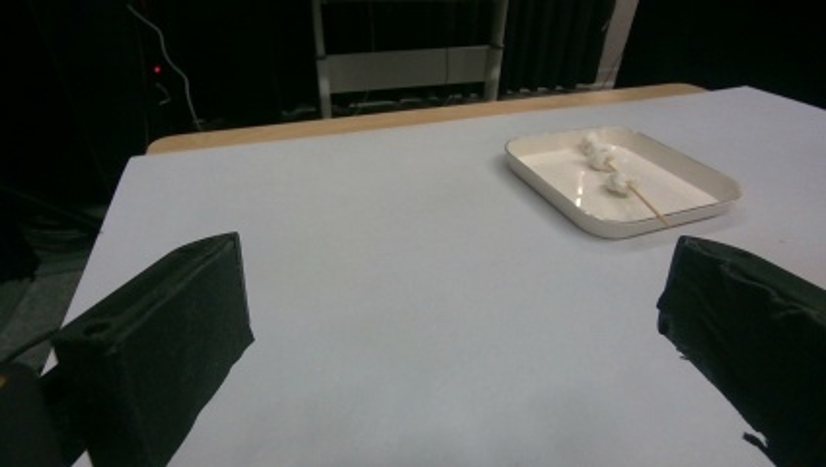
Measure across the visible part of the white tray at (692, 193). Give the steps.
Real size ≈ 16.7 cm
Opposite edges: (526, 181), (735, 181)
Apparent size = 735 - 526 = 209 px
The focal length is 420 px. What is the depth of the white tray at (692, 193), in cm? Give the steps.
Distance = focal length · real size / apparent size = 420 · 16.7 / 209 = 33.6 cm
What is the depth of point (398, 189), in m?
0.35
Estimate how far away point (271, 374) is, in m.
0.20
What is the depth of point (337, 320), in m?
0.23
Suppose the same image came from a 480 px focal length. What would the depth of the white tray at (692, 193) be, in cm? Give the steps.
Distance = focal length · real size / apparent size = 480 · 16.7 / 209 = 38.4 cm
